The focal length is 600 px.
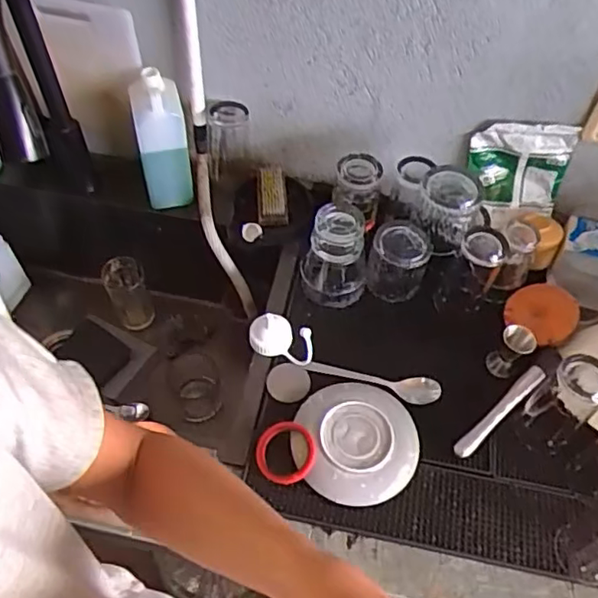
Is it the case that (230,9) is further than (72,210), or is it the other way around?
(72,210)

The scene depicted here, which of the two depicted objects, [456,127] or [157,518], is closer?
[157,518]

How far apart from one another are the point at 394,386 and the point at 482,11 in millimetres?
498

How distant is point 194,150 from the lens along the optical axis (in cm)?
100.2

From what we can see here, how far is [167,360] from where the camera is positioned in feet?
3.460

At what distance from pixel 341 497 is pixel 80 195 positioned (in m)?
0.655

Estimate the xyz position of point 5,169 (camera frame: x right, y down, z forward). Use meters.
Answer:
(-0.494, -0.218, 1.015)

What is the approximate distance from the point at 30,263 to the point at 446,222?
796 millimetres

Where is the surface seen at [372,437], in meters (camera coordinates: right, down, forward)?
(0.090, 0.170, 0.744)

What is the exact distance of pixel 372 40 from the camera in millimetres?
813

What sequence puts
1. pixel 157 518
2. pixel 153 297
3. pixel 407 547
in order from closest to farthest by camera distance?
pixel 157 518 → pixel 407 547 → pixel 153 297

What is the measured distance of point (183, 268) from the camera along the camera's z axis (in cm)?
108.8

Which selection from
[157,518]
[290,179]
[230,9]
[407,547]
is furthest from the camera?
[290,179]

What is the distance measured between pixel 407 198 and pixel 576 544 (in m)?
0.544

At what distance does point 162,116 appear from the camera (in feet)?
2.818

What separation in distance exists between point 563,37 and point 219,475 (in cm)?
70.1

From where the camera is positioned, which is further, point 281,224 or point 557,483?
point 281,224

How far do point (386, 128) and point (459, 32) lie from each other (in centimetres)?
18.0

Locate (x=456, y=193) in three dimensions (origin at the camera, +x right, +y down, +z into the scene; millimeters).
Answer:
(213, -143, 817)

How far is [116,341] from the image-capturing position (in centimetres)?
111.3

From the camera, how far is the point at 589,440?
0.750 m

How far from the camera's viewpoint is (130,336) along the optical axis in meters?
1.107

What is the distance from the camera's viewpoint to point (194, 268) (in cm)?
108.1
